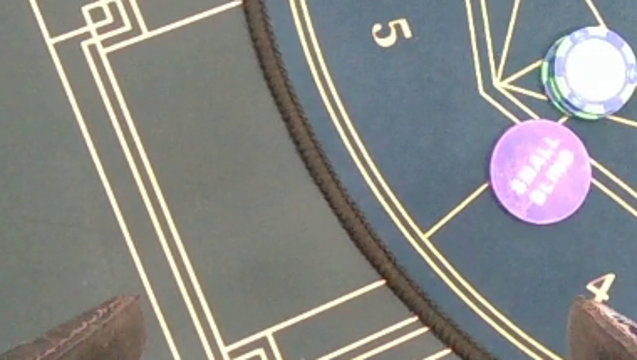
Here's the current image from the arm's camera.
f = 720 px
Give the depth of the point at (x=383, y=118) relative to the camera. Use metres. 0.319 metres.
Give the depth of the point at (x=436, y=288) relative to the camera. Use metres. 0.313 metres.
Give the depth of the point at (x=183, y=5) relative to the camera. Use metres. 0.324 metres.
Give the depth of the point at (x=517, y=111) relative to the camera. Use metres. 0.321 metres.
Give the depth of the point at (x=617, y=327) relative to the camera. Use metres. 0.117 metres.
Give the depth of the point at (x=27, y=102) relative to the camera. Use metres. 0.318 metres.
